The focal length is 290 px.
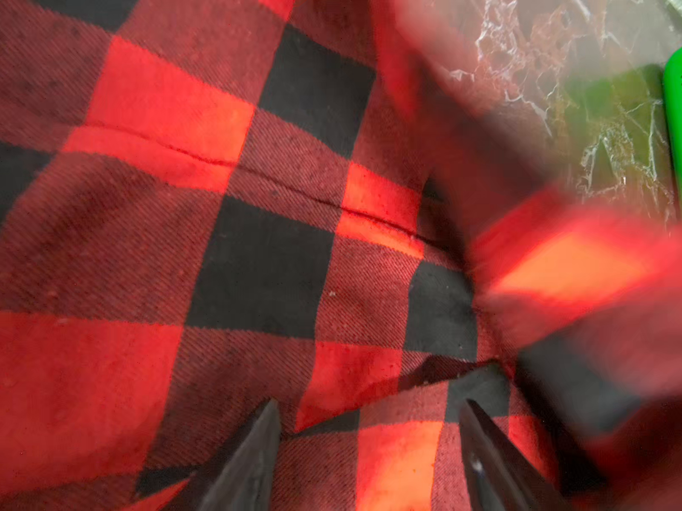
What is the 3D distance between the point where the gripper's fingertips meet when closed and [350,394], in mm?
10

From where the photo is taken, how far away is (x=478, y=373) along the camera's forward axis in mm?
120

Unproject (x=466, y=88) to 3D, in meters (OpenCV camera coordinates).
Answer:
(0.065, -0.080, 0.141)

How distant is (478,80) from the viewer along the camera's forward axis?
146 mm

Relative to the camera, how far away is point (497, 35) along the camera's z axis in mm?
154

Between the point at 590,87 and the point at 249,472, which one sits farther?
the point at 590,87

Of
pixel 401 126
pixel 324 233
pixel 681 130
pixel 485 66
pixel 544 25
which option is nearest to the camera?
pixel 324 233

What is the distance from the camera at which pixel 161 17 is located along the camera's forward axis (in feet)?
0.286

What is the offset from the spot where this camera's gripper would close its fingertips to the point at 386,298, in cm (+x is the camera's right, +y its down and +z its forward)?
(1.0, -3.5, 1.6)

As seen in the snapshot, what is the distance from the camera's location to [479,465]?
74mm

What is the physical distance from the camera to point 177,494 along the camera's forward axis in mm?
64

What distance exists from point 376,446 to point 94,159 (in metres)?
0.117

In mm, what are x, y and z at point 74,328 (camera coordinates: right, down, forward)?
(-64, 16, 76)

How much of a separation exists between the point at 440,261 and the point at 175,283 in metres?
0.098

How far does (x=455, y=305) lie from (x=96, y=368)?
121 millimetres

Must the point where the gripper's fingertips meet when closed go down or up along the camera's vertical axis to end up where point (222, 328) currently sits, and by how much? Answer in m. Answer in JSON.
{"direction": "up", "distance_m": 0.031}

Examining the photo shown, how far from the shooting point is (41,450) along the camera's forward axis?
7.2 cm

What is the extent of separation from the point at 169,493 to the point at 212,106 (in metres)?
0.102

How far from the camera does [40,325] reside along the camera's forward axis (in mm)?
74

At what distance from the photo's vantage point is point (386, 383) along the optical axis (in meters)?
0.108

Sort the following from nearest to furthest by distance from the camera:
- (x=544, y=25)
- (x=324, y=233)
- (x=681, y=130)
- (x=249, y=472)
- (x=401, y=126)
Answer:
(x=249, y=472) → (x=324, y=233) → (x=401, y=126) → (x=544, y=25) → (x=681, y=130)

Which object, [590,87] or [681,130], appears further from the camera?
[681,130]

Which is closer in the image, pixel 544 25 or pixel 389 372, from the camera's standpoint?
pixel 389 372

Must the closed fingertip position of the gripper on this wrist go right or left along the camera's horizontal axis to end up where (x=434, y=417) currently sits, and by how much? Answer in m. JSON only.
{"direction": "right", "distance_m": 0.029}

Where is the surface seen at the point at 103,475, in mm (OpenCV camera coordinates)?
(-58, 51, 77)

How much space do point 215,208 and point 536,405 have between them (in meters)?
0.159

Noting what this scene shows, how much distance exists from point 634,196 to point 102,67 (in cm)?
32.7
